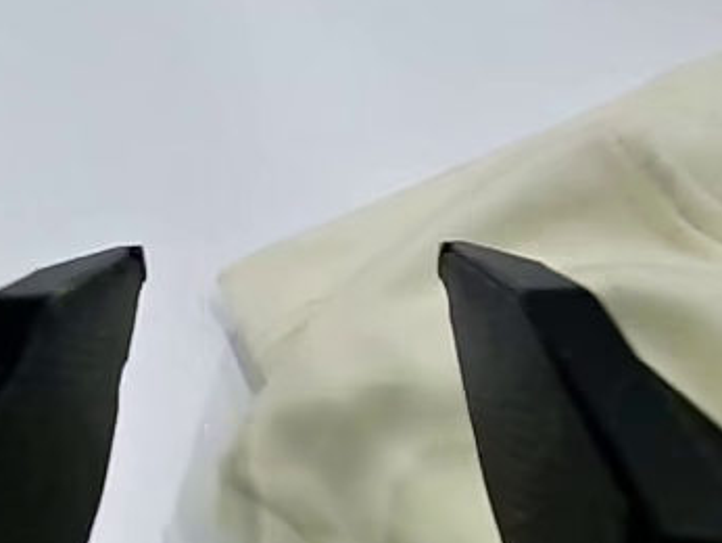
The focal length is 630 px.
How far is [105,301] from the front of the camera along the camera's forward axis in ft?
0.284

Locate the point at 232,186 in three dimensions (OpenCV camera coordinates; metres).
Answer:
(-0.041, -0.027, 0.199)

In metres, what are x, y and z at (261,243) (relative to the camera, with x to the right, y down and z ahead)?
(-0.030, -0.009, 0.188)

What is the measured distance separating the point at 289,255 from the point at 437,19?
12.3 centimetres

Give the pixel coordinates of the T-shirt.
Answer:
[672, 287]

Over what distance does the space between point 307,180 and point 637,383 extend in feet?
0.492

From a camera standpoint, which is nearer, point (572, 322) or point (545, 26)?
point (572, 322)

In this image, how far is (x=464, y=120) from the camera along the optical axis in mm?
215

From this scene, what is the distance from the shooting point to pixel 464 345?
0.302ft

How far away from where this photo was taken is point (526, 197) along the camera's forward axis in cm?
18.7

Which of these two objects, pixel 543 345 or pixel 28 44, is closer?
pixel 543 345

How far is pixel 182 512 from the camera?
0.483 feet

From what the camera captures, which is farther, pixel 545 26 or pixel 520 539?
pixel 545 26

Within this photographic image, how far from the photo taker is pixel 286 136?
0.688 feet

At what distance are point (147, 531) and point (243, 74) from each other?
0.151 metres

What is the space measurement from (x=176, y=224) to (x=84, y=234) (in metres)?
0.027

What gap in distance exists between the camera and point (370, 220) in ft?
0.606

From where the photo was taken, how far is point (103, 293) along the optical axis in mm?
85
